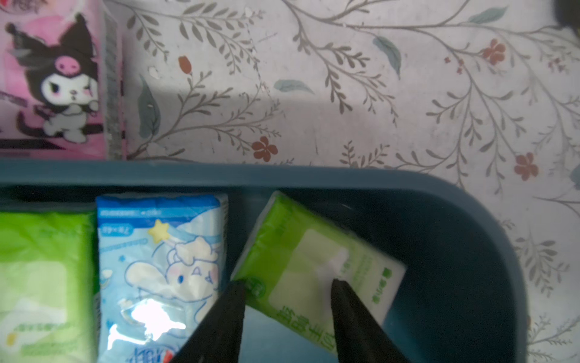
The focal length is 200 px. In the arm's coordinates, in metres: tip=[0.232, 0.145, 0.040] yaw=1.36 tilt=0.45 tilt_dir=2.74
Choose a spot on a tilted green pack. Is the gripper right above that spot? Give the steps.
Tilted green pack: pixel (313, 248)
Going straight down, the gripper lands at: (288, 294)
Offset right in the image: about 0.011 m
Offset up in the image: about 0.022 m
Image right, in the arm's axes = (cos(yaw), sin(yaw)) = (cos(1.36), sin(1.36)) = (0.209, 0.978)
Image up, in the arm's axes = (-sin(yaw), cos(yaw)) = (-0.978, 0.209)
Move = offset right * image right + offset up * image up = 0.011 * (0.209, 0.978) + 0.022 * (-0.978, 0.209) = (-0.019, 0.015) m
Target = tip + move = (0.232, 0.145) + (-0.019, 0.015) = (0.213, 0.160) m
Length of the move = sqrt((-0.019)^2 + 0.015^2) = 0.024 m
Lined up (within 0.02 m)? 0.024 >= 0.02, so no
